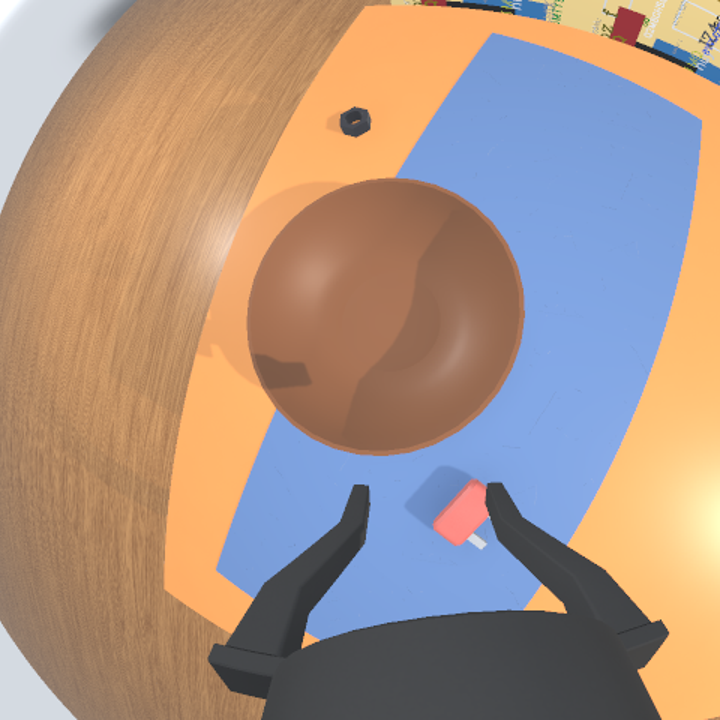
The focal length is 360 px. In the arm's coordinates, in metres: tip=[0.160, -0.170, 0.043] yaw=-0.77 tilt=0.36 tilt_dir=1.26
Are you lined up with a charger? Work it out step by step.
Charger: pixel (464, 515)
Where the gripper would land: (444, 452)
Offset right in the picture ≈ 0.016 m
Offset up in the picture ≈ -0.041 m
Picture right, in the arm's axes = (cos(yaw), sin(yaw)) = (cos(-0.77), sin(-0.77)) = (0.718, -0.696)
Picture up, in the arm's axes = (-sin(yaw), cos(yaw)) = (0.696, 0.718)
Move = offset right * picture right + offset up * picture up = 0.016 * (0.718, -0.696) + (-0.041) * (0.696, 0.718) = (-0.017, -0.041) m
New position = tip + move = (0.160, -0.170) + (-0.017, -0.041) = (0.143, -0.211) m
Length of the move = sqrt((-0.017)^2 + (-0.041)^2) = 0.044 m
Lined up (within 0.02 m)? 0.044 >= 0.02, so no
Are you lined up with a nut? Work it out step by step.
Nut: pixel (353, 117)
Where the gripper would land: (444, 452)
Offset right in the picture ≈ -0.075 m
Offset up in the picture ≈ 0.292 m
Picture right, in the arm's axes = (cos(yaw), sin(yaw)) = (cos(-0.77), sin(-0.77)) = (0.718, -0.696)
Picture up, in the arm's axes = (-sin(yaw), cos(yaw)) = (0.696, 0.718)
Move = offset right * picture right + offset up * picture up = -0.075 * (0.718, -0.696) + 0.292 * (0.696, 0.718) = (0.149, 0.262) m
New position = tip + move = (0.160, -0.170) + (0.149, 0.262) = (0.309, 0.092) m
Length of the move = sqrt(0.149^2 + 0.262^2) = 0.301 m
Lined up (within 0.02 m)? 0.301 >= 0.02, so no
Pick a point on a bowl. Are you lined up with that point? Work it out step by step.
Bowl: pixel (386, 317)
Where the gripper would land: (444, 452)
Offset right in the picture ≈ -0.040 m
Offset up in the picture ≈ 0.096 m
Picture right, in the arm's axes = (cos(yaw), sin(yaw)) = (cos(-0.77), sin(-0.77)) = (0.718, -0.696)
Picture up, in the arm's axes = (-sin(yaw), cos(yaw)) = (0.696, 0.718)
Move = offset right * picture right + offset up * picture up = -0.040 * (0.718, -0.696) + 0.096 * (0.696, 0.718) = (0.038, 0.097) m
New position = tip + move = (0.160, -0.170) + (0.038, 0.097) = (0.198, -0.073) m
Length of the move = sqrt(0.038^2 + 0.097^2) = 0.104 m
Lined up (within 0.02 m)? 0.104 >= 0.02, so no
